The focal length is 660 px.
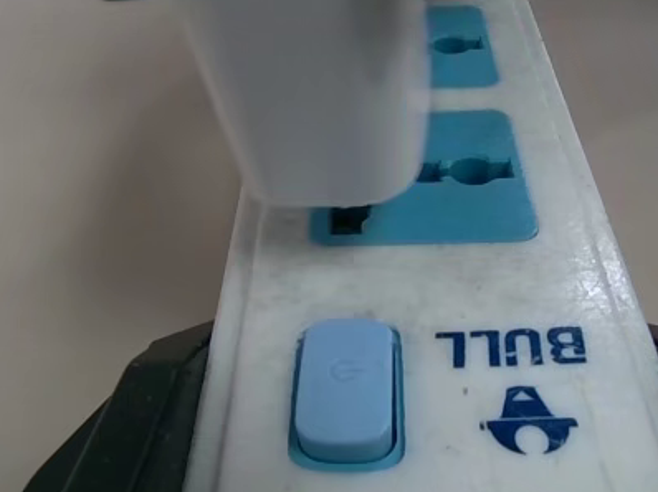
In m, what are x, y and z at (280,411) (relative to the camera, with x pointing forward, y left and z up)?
(0.074, 0.006, -0.019)

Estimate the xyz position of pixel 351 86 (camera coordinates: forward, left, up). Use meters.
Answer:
(0.067, -0.002, 0.016)

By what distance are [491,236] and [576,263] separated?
0.039 ft

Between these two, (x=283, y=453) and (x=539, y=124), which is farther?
(x=539, y=124)

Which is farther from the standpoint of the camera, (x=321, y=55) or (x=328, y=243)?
(x=328, y=243)

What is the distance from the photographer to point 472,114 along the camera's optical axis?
10.9 cm

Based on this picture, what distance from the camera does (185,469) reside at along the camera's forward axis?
0.071 meters

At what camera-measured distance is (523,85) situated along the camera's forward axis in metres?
0.116

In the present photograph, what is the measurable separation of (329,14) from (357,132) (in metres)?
0.012

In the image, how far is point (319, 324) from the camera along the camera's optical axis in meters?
0.079

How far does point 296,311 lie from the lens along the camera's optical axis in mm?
85

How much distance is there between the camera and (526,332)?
0.079 m

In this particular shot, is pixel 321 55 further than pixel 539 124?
No

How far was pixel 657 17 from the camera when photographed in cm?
18.5

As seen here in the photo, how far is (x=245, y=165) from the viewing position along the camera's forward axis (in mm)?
75

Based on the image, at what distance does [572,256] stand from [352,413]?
0.038 metres

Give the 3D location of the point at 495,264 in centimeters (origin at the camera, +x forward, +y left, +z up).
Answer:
(8.7, -2.2, -0.3)

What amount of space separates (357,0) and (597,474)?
54mm

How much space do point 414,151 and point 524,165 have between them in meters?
0.030

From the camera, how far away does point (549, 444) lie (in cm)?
6.9
